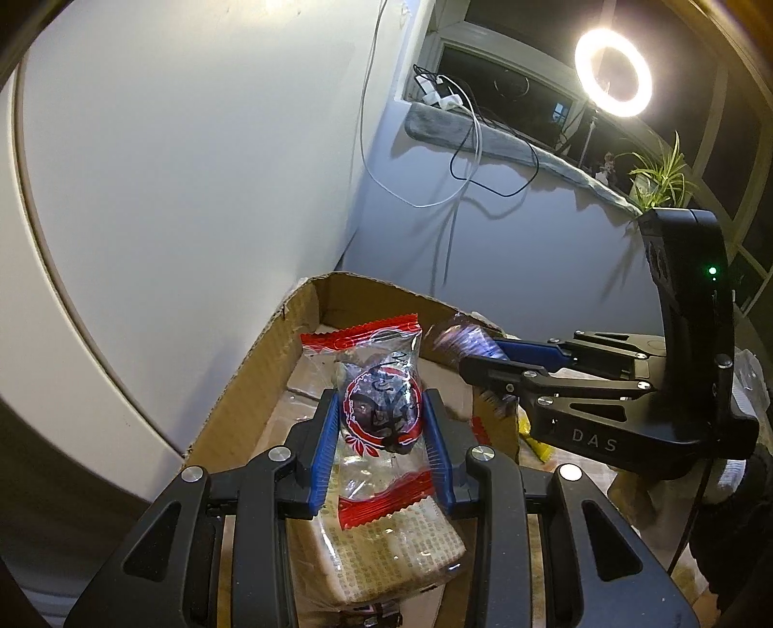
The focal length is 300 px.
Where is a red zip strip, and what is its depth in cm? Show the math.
Position in the image: (344, 338)
Endpoints: (303, 345), (418, 323)
Size in the image = √((418 - 303)² + (345 - 323)²) = 117 px
Physical size ≈ 5.5 cm
Distance = focal length × physical size / size in the image = 300 × 5.5 / 117 = 14.1 cm
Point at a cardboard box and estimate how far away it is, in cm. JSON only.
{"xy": [275, 384], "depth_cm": 20.3}
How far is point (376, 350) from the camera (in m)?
0.130
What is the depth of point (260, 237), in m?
0.214
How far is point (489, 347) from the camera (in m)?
0.180
